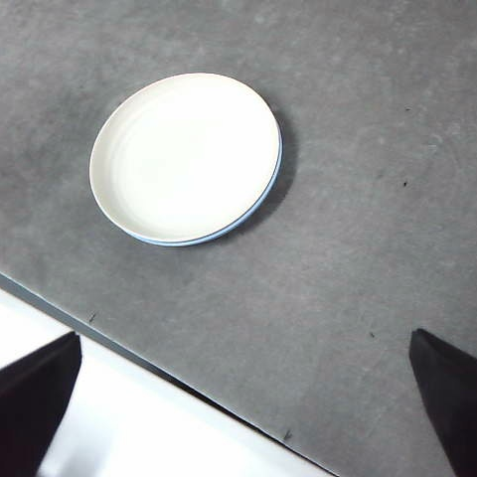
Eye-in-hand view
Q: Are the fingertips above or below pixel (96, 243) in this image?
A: below
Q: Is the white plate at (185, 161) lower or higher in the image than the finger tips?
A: higher
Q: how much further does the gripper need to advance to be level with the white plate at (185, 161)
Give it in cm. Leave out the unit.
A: 38.4
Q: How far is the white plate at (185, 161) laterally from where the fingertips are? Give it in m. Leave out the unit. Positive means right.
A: -0.066
